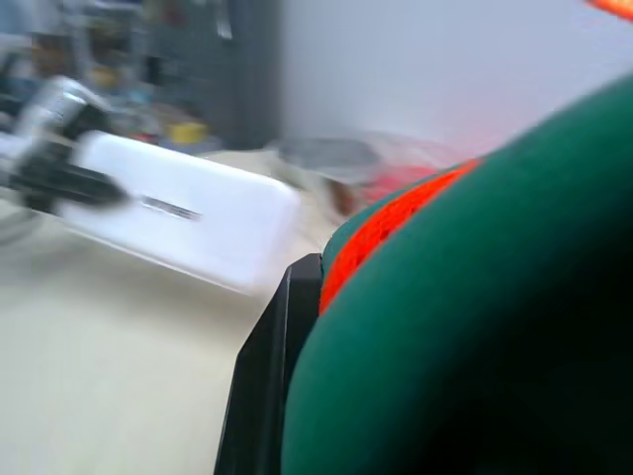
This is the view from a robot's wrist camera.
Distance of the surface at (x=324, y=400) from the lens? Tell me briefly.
The surface at (x=324, y=400) lies at roughly 2.2in from the camera.

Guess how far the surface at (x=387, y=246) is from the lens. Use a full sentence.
The distance between the lens and the surface at (x=387, y=246) is 2.4in.

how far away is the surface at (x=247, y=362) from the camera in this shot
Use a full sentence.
From the viewpoint of this photo, the surface at (x=247, y=362) is 2.7in away.

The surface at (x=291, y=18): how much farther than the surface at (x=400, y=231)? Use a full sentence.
Along the viewing axis, the surface at (x=291, y=18) lies beyond the surface at (x=400, y=231) by 30.1in.

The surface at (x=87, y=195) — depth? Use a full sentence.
The estimated depth of the surface at (x=87, y=195) from the camera is 10.4in.

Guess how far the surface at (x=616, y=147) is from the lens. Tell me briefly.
From the lens, the surface at (x=616, y=147) is about 1.8in away.

